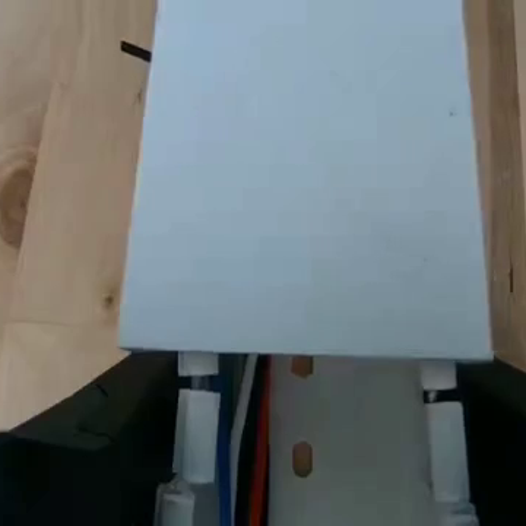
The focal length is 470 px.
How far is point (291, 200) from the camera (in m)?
0.075
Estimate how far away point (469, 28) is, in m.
0.112
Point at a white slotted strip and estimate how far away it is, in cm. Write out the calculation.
Position in the image: (303, 174)
Opposite edges: (138, 180), (478, 180)
Size in pixels = 478 − 138 = 340 px
Real size ≈ 5.4 cm
Distance from the camera = focal length × real size ÷ size in pixels = 470 × 5.4 ÷ 340 = 7.5 cm
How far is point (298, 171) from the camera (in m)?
0.076
